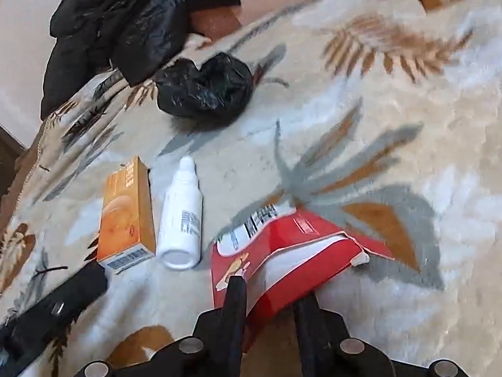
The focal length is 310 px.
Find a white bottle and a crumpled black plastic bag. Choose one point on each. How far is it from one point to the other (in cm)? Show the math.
White bottle: at (183, 219), depth ≈ 20.8 cm
Crumpled black plastic bag: at (206, 91), depth ≈ 24.9 cm
Gap across the image ≈ 10.7 cm
Depth gap = 24.9 − 20.8 = 4.1 cm
Distance = √(gap across the image² + depth gap²) = √(10.7² + 4.1²) = 11.5 cm
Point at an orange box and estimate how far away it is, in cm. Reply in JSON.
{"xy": [125, 219], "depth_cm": 23.2}
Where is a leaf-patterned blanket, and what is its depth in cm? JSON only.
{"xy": [474, 210], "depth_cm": 13.6}
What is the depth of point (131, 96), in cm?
44.3
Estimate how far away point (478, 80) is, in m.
0.178
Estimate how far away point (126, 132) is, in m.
0.384
